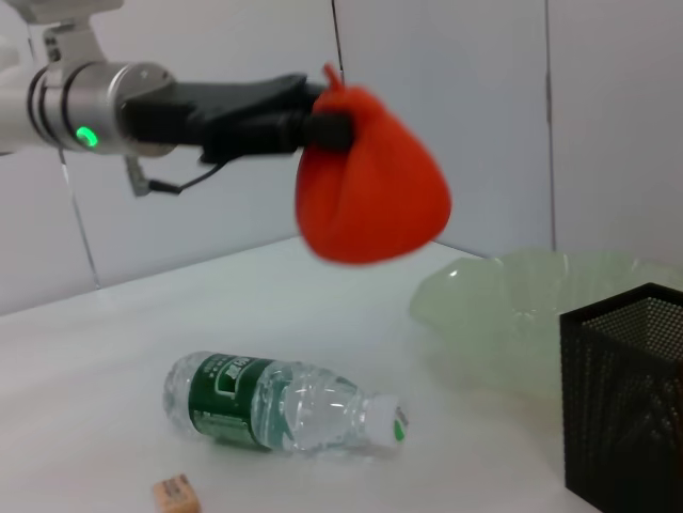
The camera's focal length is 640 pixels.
Question: Compared with the plate at x=511, y=321, is the point at x=276, y=431 closer to the camera? Reply YES or NO.
Answer: YES

Question: How far off is the plate at x=511, y=321 from the point at x=10, y=229?
Answer: Just about 62.1 centimeters.

Question: camera to the point at x=447, y=133 distance pls
Answer: Approximately 78.3 centimeters.

Question: Check the photo: how much farther is the point at x=10, y=229 than the point at x=402, y=331?
Answer: 19.7 centimeters behind.

Question: how far apart the point at x=402, y=331 and the point at x=137, y=302
Answer: Approximately 35.8 centimeters.

Question: From the camera, how far is the point at x=3, y=186?
Answer: Its depth is about 80.0 centimeters.

